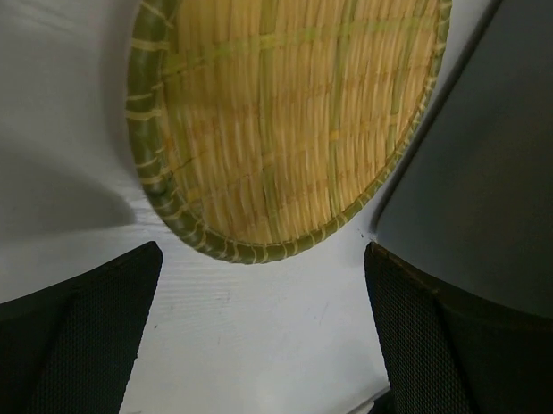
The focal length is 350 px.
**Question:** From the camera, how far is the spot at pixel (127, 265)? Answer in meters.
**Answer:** ~0.115 m

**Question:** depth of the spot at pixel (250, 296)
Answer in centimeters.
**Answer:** ~24.1 cm

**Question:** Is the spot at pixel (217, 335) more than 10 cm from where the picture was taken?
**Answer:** yes

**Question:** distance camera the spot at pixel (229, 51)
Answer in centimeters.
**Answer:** ~13.5 cm

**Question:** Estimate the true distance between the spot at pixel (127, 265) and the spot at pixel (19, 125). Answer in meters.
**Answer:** ~0.055 m

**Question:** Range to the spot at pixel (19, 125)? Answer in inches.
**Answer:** ~4.3 in

